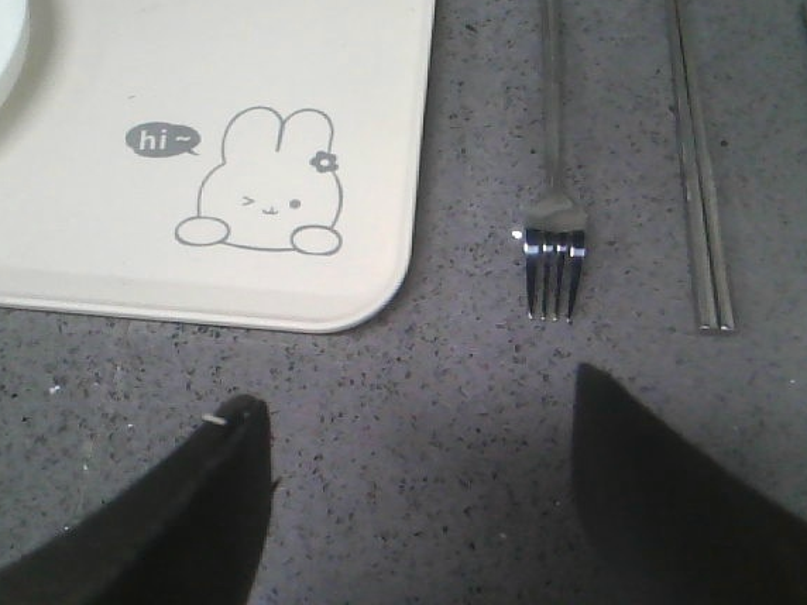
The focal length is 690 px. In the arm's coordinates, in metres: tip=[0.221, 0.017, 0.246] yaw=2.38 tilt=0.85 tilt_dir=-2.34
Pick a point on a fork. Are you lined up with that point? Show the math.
Fork: pixel (555, 217)
Spot straight below the gripper: (429, 531)
Offset right in the image ≈ 0.054 m
Offset up in the image ≈ 0.118 m
Image right, in the arm's axes = (cos(yaw), sin(yaw)) = (cos(2.38), sin(2.38)) = (-0.724, 0.690)
Image up, in the arm's axes = (-sin(yaw), cos(yaw)) = (-0.690, -0.724)
Move = offset right × image right + offset up × image up = 0.054 × (-0.724, 0.690) + 0.118 × (-0.690, -0.724) = (-0.121, -0.048) m
New position = tip + move = (0.221, 0.017) + (-0.121, -0.048) = (0.100, -0.031) m
Distance to move = √((-0.121)² + (-0.048)²) = 0.130 m
Lined up (within 0.02 m)? 0.130 ≥ 0.02, so no
